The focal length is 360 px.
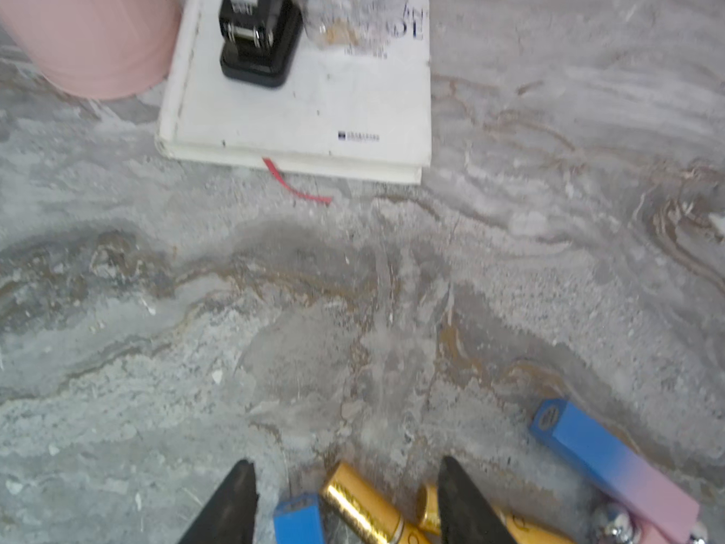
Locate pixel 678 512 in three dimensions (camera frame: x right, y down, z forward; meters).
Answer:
(0.141, 0.100, 0.167)

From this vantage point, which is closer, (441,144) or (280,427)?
(280,427)

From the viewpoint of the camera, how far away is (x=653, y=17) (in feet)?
0.937

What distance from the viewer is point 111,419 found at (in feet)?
0.553

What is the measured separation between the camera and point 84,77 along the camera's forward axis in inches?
7.82

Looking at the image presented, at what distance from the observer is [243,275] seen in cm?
19.5

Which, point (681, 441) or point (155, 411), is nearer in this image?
point (155, 411)

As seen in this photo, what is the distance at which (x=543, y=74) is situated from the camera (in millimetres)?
258

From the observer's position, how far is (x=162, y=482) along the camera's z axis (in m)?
0.164

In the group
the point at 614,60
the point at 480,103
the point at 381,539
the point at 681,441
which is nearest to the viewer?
the point at 381,539

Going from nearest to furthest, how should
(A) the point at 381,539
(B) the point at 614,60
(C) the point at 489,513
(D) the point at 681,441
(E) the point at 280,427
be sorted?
(C) the point at 489,513
(A) the point at 381,539
(E) the point at 280,427
(D) the point at 681,441
(B) the point at 614,60

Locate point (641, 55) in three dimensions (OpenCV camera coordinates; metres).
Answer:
(0.203, -0.147, 0.273)

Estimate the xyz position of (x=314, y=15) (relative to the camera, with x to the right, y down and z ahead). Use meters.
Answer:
(-0.026, -0.128, 0.194)

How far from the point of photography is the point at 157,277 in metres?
0.189

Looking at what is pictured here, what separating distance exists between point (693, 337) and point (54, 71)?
1.274 ft

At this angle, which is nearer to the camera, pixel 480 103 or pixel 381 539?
pixel 381 539

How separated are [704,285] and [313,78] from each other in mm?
260

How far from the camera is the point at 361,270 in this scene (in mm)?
203

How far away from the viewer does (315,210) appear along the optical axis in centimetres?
21.0

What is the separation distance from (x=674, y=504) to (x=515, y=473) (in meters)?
0.066

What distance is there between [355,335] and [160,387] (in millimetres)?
100

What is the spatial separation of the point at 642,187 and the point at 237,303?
260mm

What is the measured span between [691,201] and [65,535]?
1.259 ft
